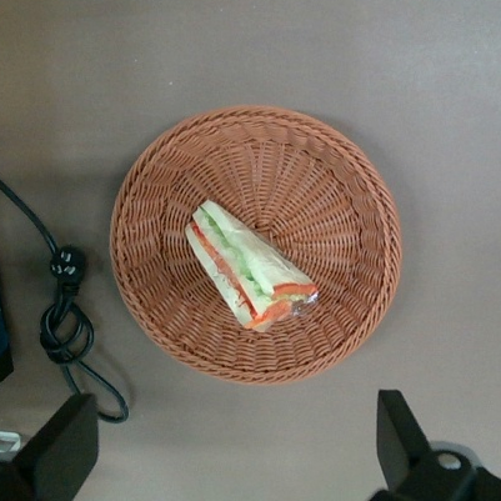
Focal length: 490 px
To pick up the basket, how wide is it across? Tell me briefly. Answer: The basket measures 29.4 cm across.
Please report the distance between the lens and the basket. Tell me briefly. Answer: The basket lies at roughly 51.3 cm from the camera.
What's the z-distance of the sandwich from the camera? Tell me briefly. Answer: The depth of the sandwich is 44.6 cm.
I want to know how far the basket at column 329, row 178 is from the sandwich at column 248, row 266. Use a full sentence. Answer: As the crow flies, the basket to the sandwich is 13.4 cm.
